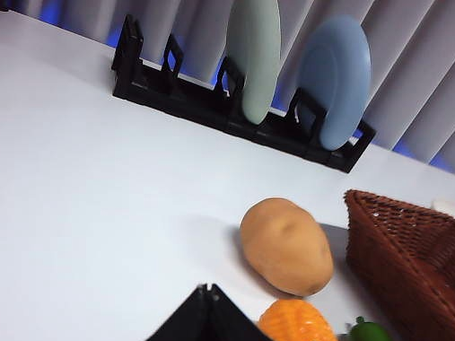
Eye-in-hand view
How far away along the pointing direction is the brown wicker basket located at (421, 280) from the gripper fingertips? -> It's 16cm.
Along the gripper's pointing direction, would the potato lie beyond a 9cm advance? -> yes
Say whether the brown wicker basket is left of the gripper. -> no
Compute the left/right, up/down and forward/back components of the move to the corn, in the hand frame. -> 5cm to the right, 7cm down and 9cm forward, gripper frame.
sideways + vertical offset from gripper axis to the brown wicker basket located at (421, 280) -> The sideways and vertical offset from the gripper's axis to the brown wicker basket located at (421, 280) is 16cm to the right and 9cm down.
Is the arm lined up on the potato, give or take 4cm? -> no
